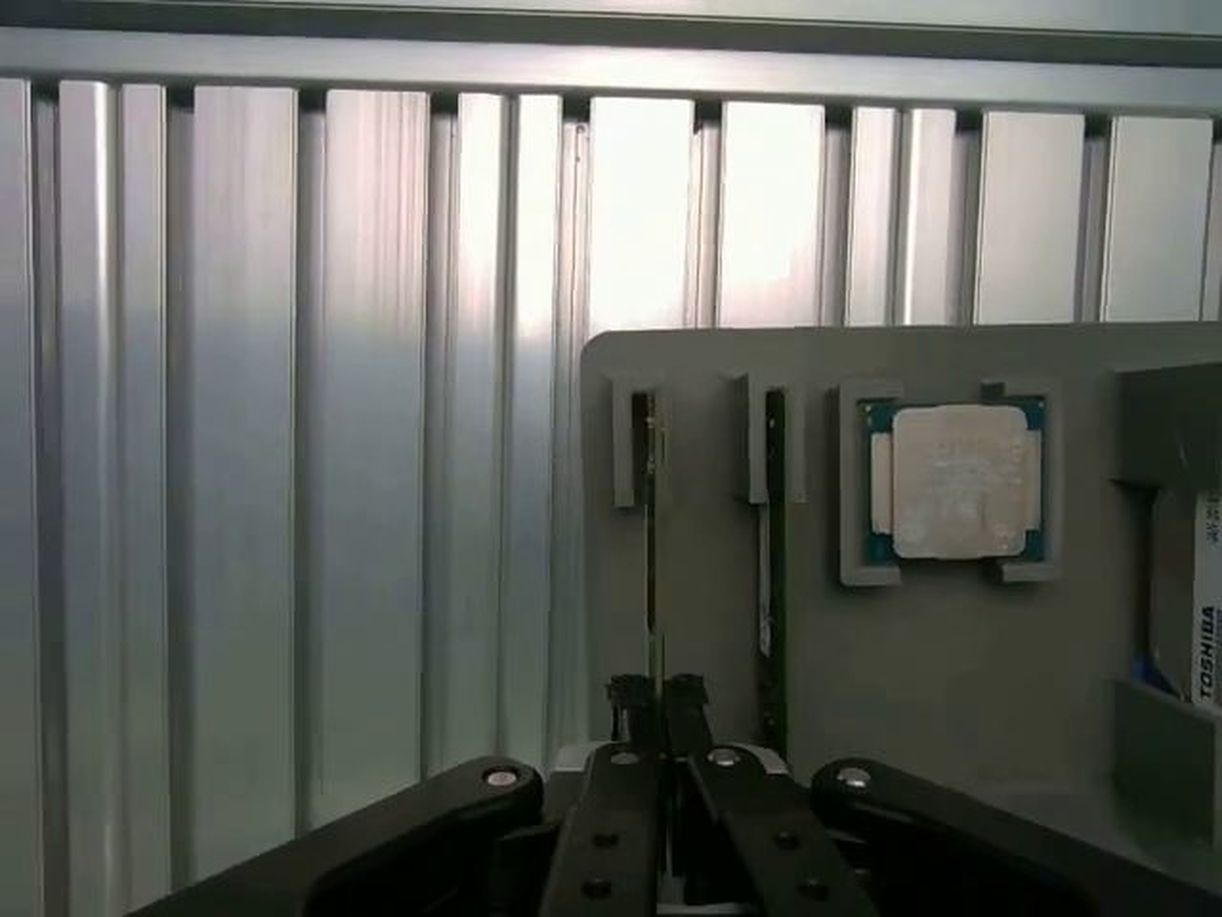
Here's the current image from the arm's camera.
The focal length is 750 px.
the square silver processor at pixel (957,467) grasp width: 4.8 centimetres.
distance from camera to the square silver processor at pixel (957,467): 20.8 centimetres.
